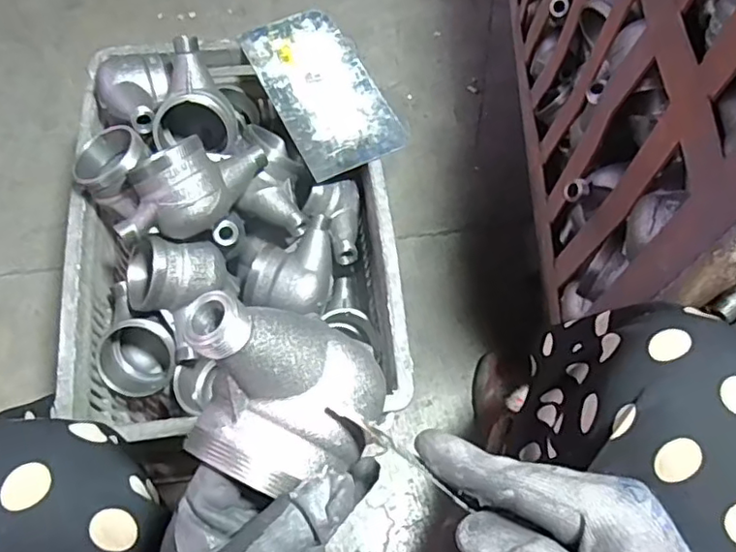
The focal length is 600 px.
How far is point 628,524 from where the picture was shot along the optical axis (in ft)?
0.783

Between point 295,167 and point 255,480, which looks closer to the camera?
point 255,480

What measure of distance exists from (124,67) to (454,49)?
2.412ft

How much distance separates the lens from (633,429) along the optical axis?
39.6 cm

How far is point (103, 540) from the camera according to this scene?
357 mm

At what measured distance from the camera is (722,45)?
1.545ft

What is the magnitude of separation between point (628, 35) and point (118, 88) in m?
0.578

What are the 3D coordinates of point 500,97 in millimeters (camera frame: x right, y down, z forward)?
(255, -344, 1155)

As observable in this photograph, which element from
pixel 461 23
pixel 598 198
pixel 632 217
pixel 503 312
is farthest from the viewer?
pixel 461 23

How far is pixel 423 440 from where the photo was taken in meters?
0.277

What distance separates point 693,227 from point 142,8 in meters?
1.232

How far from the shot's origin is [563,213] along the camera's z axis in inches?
32.64

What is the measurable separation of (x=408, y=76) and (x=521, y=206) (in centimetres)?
36.6

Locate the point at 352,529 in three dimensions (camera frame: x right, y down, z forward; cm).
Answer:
(-2.1, 34.1, 80.9)

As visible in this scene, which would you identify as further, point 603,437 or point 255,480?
point 603,437

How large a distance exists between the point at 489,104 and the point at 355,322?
0.620 m

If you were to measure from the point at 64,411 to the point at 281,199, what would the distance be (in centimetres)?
31.8

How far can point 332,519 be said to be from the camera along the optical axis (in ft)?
0.815

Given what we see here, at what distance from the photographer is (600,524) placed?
24.1cm

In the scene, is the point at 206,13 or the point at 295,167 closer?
the point at 295,167

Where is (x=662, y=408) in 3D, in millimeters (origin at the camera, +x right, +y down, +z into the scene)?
(191, 86, 389)

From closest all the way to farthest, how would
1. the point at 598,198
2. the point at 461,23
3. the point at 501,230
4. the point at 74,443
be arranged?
the point at 74,443 → the point at 598,198 → the point at 501,230 → the point at 461,23

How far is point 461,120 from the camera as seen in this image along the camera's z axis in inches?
44.91
